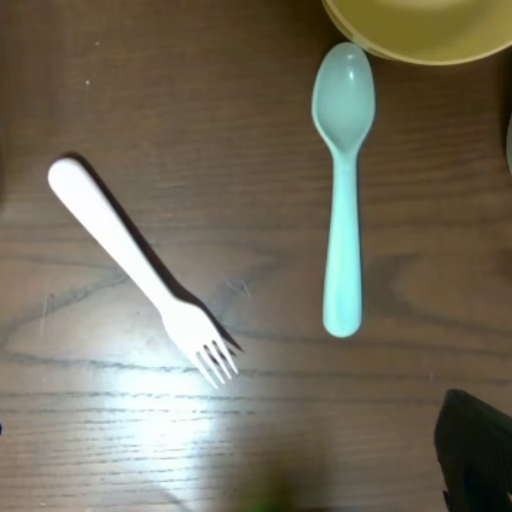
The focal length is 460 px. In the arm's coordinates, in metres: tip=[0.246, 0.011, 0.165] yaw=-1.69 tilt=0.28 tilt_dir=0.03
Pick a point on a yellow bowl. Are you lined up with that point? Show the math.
Yellow bowl: pixel (435, 33)
Spot straight below the gripper: (224, 267)
Offset right in the picture ≈ 0.107 m
Offset up in the picture ≈ 0.126 m
Picture right, in the arm's axes = (cos(yaw), sin(yaw)) = (cos(-1.69), sin(-1.69)) = (-0.119, -0.993)
Picture up, in the arm's axes = (-sin(yaw), cos(yaw)) = (0.993, -0.119)
Move = offset right · picture right + offset up · picture up = 0.107 · (-0.119, -0.993) + 0.126 · (0.993, -0.119) = (0.112, -0.121) m
New position = tip + move = (0.246, 0.011) + (0.112, -0.121) = (0.358, -0.110) m
Length of the move = √(0.112² + (-0.121)²) = 0.165 m
Lined up (within 0.02 m)? 0.165 ≥ 0.02, so no
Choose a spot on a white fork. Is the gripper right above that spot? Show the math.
White fork: pixel (189, 326)
Spot straight below the gripper: (224, 267)
Offset right in the picture ≈ -0.020 m
Offset up in the picture ≈ -0.036 m
Picture right, in the arm's axes = (cos(yaw), sin(yaw)) = (cos(-1.69), sin(-1.69)) = (-0.119, -0.993)
Picture up, in the arm's axes = (-sin(yaw), cos(yaw)) = (0.993, -0.119)
Move = offset right · picture right + offset up · picture up = -0.020 · (-0.119, -0.993) + (-0.036) · (0.993, -0.119) = (-0.033, 0.024) m
New position = tip + move = (0.246, 0.011) + (-0.033, 0.024) = (0.213, 0.035) m
Length of the move = √((-0.033)² + 0.024²) = 0.041 m
Lined up (within 0.02 m)? 0.041 ≥ 0.02, so no
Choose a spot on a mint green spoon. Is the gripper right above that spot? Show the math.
Mint green spoon: pixel (344, 84)
Spot straight below the gripper: (224, 267)
Offset right in the picture ≈ 0.063 m
Offset up in the picture ≈ 0.100 m
Picture right, in the arm's axes = (cos(yaw), sin(yaw)) = (cos(-1.69), sin(-1.69)) = (-0.119, -0.993)
Picture up, in the arm's axes = (-sin(yaw), cos(yaw)) = (0.993, -0.119)
Move = offset right · picture right + offset up · picture up = 0.063 · (-0.119, -0.993) + 0.100 · (0.993, -0.119) = (0.092, -0.074) m
New position = tip + move = (0.246, 0.011) + (0.092, -0.074) = (0.338, -0.063) m
Length of the move = √(0.092² + (-0.074)²) = 0.118 m
Lined up (within 0.02 m)? 0.118 ≥ 0.02, so no
